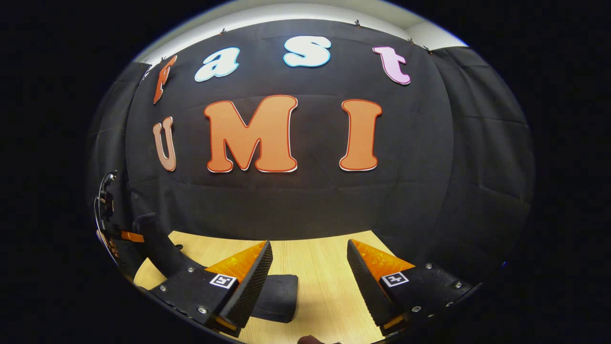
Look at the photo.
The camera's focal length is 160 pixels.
- closer to camera (point (203, 204) vs point (195, 149)): Point (195, 149)
- real distance the table at (315, 258) to point (225, 74): 89.9 cm
